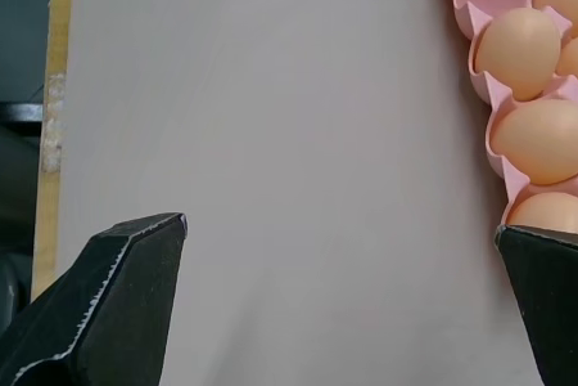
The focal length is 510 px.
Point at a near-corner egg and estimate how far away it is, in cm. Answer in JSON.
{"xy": [547, 138], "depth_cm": 22.2}
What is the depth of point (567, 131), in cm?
22.1
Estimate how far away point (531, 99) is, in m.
0.251
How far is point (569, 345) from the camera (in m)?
0.079
